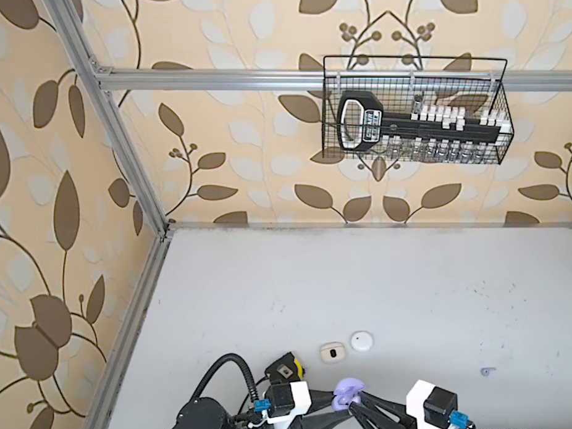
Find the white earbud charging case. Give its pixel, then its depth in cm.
(362, 341), 98.4 cm
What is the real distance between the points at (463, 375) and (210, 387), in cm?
55.8
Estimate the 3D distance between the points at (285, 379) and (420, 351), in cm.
29.7
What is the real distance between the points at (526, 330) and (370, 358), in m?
0.37
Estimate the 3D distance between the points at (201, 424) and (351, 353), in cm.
49.5
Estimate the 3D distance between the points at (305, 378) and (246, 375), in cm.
40.6
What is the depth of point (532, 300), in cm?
106.8
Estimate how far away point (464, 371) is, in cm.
95.7
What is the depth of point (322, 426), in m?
0.59
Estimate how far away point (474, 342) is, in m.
0.99
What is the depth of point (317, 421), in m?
0.59
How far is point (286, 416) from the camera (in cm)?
53.4
